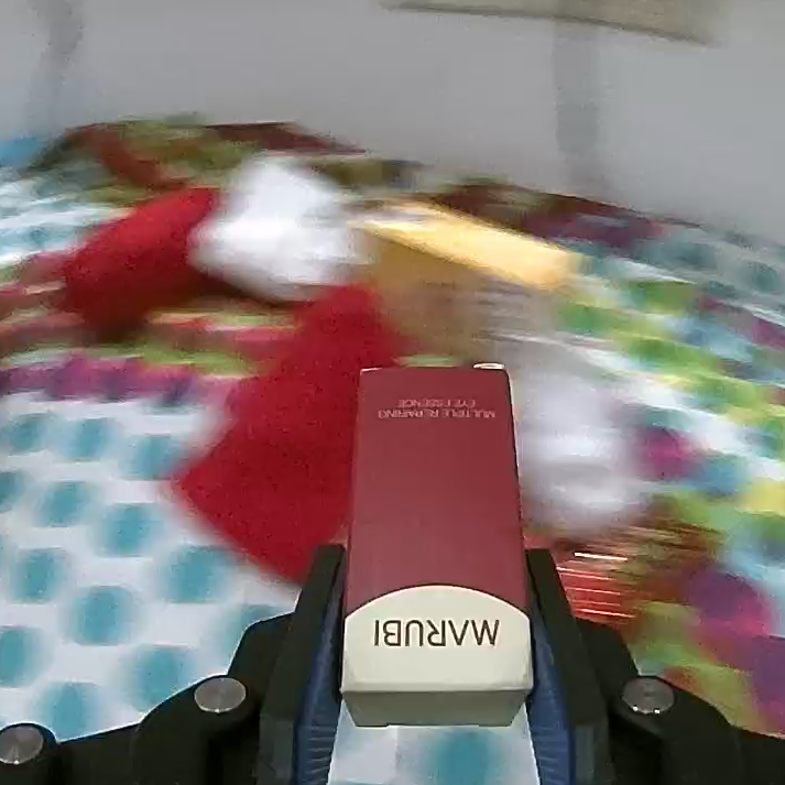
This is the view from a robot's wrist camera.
How wide does the maroon box located at [437, 633] measure?
approximately 1.1 inches
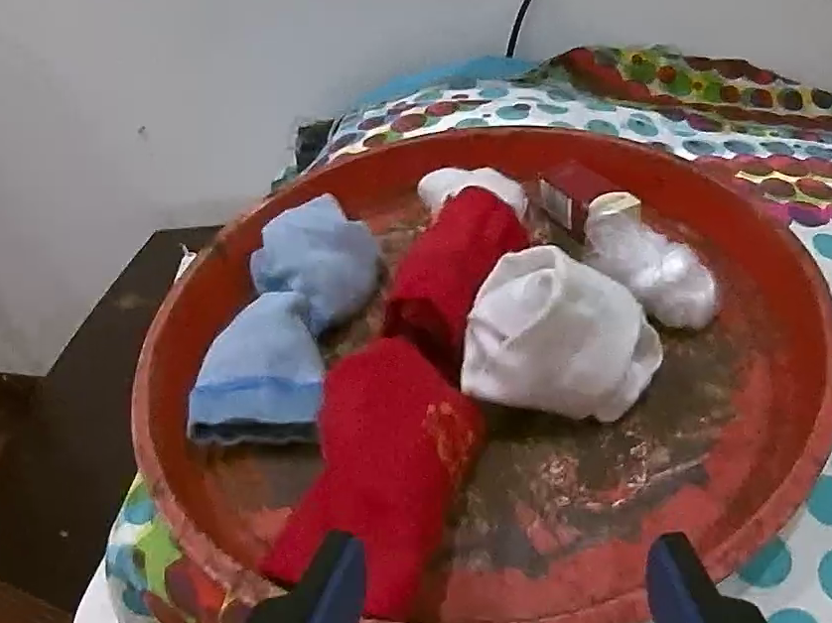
How wide does the white sock located at [562, 340] measure?
approximately 2.3 inches
